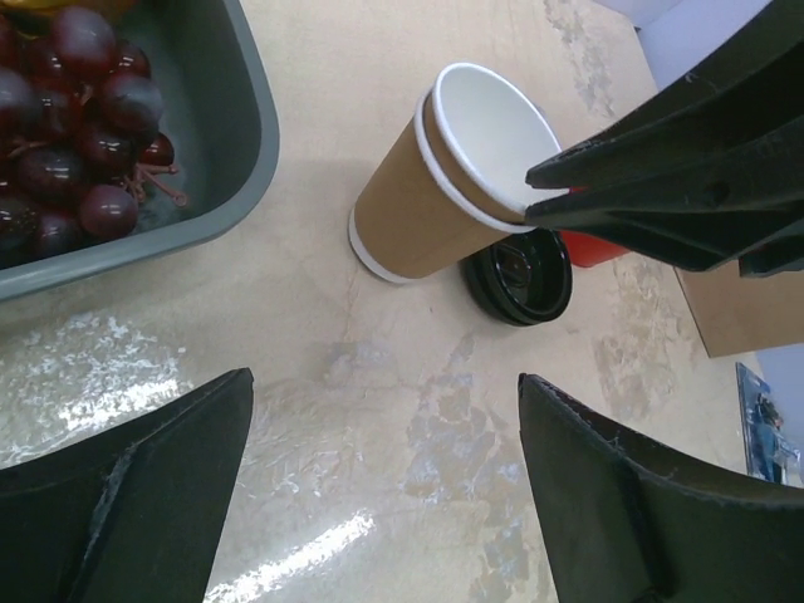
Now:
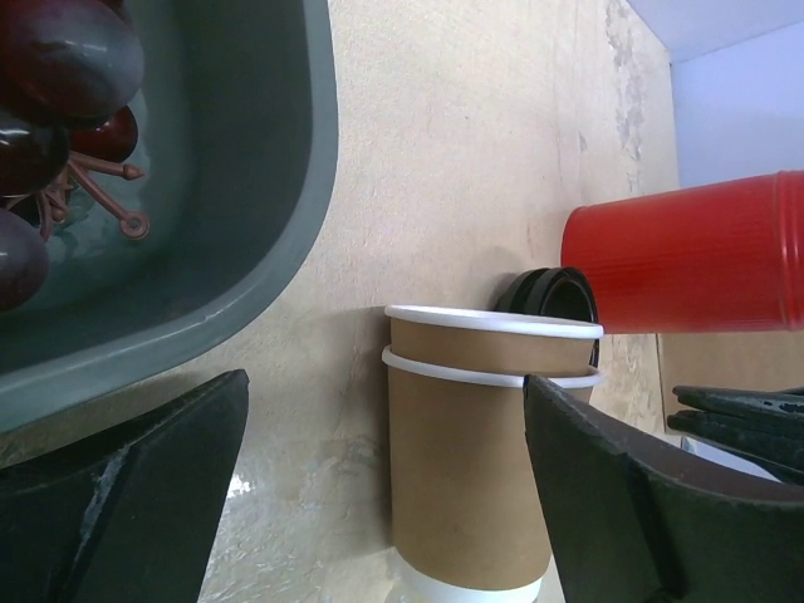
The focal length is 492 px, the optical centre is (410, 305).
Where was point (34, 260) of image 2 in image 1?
[131, 208]
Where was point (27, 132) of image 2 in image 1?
[119, 143]
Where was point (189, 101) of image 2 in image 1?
[201, 131]
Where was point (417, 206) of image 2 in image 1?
hidden
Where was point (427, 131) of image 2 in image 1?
[381, 126]
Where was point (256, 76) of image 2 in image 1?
[230, 102]
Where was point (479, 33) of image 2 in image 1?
[414, 49]
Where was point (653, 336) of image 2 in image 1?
[670, 267]
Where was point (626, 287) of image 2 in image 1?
hidden
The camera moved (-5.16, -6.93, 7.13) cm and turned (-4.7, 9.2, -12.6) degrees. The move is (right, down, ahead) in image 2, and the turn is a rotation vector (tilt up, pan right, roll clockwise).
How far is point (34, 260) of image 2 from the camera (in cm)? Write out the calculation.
Same point in image 1: (131, 208)
Lens distortion: small
Corrected for the turn = (131, 208) rotated by (4.7, -9.2, 12.6) degrees = (44, 75)
Disparity in y = 75 − 260 = -185 px
Pixels from centre = 75 − 305 = -230 px
Depth = (focal length × move down − pixels from centre × move ahead) ÷ disparity = (492 × (-6.93) − (-230) × 7.13) ÷ (-185) = (-3409.56 − (-1639.9)) ÷ (-185) = -1769.66 ÷ (-185) = 9.6 cm
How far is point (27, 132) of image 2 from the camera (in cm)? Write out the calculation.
Same point in image 1: (119, 143)
Lens distortion: small
Corrected for the turn = (119, 143) rotated by (4.7, -9.2, 12.6) degrees = (42, -4)
Disparity in y = -4 − 132 = -136 px
Pixels from centre = -4 − 305 = -309 px
Depth = (focal length × move down − pixels from centre × move ahead) ÷ disparity = (492 × (-6.93) − (-309) × 7.13) ÷ (-136) = (-3409.56 − (-2203.17)) ÷ (-136) = -1206.39 ÷ (-136) = 8.9 cm
